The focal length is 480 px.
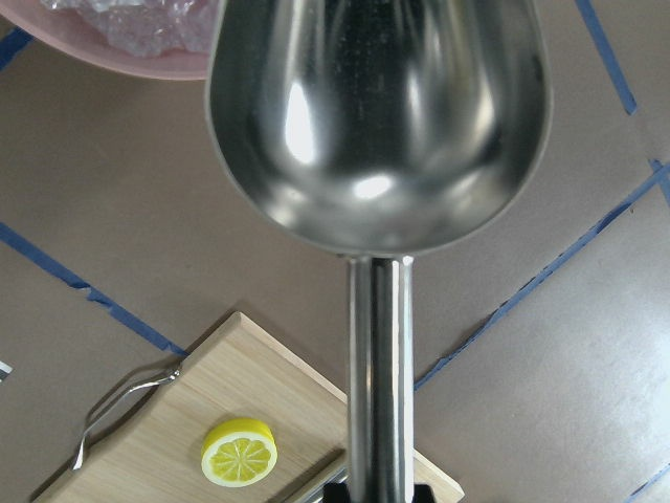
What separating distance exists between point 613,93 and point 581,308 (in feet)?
0.655

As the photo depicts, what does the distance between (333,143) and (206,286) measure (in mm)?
241

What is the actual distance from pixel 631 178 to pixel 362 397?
0.410m

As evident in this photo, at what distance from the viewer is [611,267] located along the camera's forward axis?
18.00 inches

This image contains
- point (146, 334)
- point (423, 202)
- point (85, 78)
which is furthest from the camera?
point (146, 334)

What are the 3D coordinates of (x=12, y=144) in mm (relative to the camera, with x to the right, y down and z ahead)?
(-194, -63, 288)

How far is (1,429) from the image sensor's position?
0.358m

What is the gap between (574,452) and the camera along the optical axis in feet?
1.821

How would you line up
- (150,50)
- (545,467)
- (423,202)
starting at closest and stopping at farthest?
(423,202)
(150,50)
(545,467)

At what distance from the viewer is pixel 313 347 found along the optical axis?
1.324 ft

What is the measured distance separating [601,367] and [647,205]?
178 millimetres

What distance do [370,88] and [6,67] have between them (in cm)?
24.1

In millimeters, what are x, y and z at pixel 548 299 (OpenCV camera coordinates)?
(197, 46, 451)

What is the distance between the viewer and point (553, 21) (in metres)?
0.348

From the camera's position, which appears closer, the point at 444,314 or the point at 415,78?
the point at 415,78

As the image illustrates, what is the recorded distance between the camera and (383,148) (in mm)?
144

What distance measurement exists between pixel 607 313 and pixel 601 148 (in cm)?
17.5

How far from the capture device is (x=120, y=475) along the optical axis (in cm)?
38.1

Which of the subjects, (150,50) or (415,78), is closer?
(415,78)

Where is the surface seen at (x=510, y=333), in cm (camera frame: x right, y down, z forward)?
(16.4, 7.9, 45.6)

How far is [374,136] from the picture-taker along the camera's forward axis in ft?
0.473

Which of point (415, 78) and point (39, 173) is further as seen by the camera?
point (39, 173)

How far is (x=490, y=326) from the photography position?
446 mm
